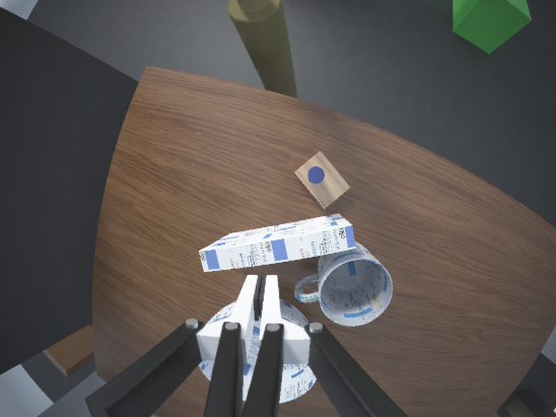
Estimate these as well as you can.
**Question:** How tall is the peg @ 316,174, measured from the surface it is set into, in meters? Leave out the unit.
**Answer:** 0.063

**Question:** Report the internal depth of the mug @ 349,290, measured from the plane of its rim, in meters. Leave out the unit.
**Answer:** 0.091

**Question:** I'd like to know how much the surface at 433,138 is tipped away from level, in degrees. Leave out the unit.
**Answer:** 0

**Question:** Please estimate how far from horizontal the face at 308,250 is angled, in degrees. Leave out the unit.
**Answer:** 0

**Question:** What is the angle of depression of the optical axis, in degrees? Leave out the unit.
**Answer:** 81

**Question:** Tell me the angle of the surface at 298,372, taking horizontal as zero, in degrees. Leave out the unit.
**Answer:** 80

